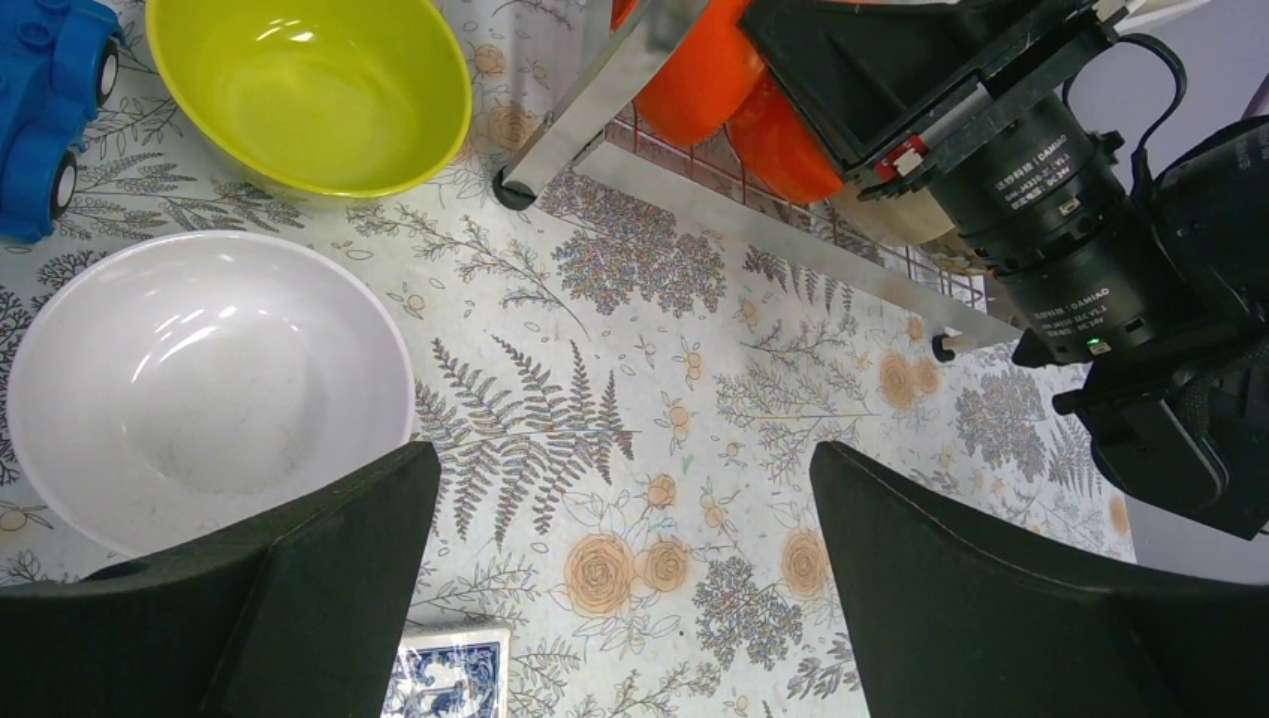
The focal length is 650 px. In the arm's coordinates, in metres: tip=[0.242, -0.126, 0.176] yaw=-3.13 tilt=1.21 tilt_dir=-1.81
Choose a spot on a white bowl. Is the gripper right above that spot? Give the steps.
White bowl: at (213, 382)
Spot straight below the gripper: (423, 489)
Error right in the picture ≈ -0.085 m
Error up in the picture ≈ 0.035 m
Picture right, in the arm's axes = (cos(yaw), sin(yaw)) = (cos(-3.13), sin(-3.13)) = (-1.000, -0.012)
Picture up, in the arm's axes = (-sin(yaw), cos(yaw)) = (0.012, -1.000)
Move = error right * picture right + error up * picture up = -0.085 * (-1.000, -0.012) + 0.035 * (0.012, -1.000) = (0.085, -0.034) m
Target = tip + move = (0.242, -0.126) + (0.085, -0.034) = (0.327, -0.160) m
Length of the move = sqrt(0.085^2 + (-0.034)^2) = 0.092 m
Lined up (within 0.02 m)? 0.092 >= 0.02, so no
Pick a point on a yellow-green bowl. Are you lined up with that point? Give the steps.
Yellow-green bowl: at (319, 86)
Spot straight below the gripper: (423, 489)
Error right in the picture ≈ -0.065 m
Error up in the picture ≈ 0.173 m
Picture right, in the arm's axes = (cos(yaw), sin(yaw)) = (cos(-3.13), sin(-3.13)) = (-1.000, -0.012)
Picture up, in the arm's axes = (-sin(yaw), cos(yaw)) = (0.012, -1.000)
Move = error right * picture right + error up * picture up = -0.065 * (-1.000, -0.012) + 0.173 * (0.012, -1.000) = (0.067, -0.172) m
Target = tip + move = (0.242, -0.126) + (0.067, -0.172) = (0.309, -0.298) m
Length of the move = sqrt(0.067^2 + (-0.172)^2) = 0.185 m
Lined up (within 0.02 m)? 0.185 >= 0.02, so no
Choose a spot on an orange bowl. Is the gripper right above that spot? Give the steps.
Orange bowl: at (702, 83)
Spot straight below the gripper: (423, 489)
Error right in the picture ≈ 0.075 m
Error up in the picture ≈ 0.172 m
Picture right, in the arm's axes = (cos(yaw), sin(yaw)) = (cos(-3.13), sin(-3.13)) = (-1.000, -0.012)
Picture up, in the arm's axes = (-sin(yaw), cos(yaw)) = (0.012, -1.000)
Move = error right * picture right + error up * picture up = 0.075 * (-1.000, -0.012) + 0.172 * (0.012, -1.000) = (-0.073, -0.173) m
Target = tip + move = (0.242, -0.126) + (-0.073, -0.173) = (0.169, -0.299) m
Length of the move = sqrt((-0.073)^2 + (-0.173)^2) = 0.188 m
Lined up (within 0.02 m)? 0.188 >= 0.02, so no
